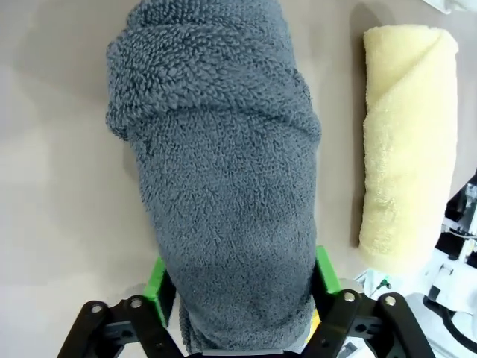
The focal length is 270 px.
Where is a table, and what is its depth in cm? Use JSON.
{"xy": [52, 187], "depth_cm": 11.6}
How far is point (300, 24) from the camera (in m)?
0.157
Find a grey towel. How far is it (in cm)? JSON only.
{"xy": [224, 165], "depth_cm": 8.3}
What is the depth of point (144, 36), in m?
0.072
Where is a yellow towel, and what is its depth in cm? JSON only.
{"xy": [406, 142], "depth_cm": 16.7}
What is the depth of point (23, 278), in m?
0.116
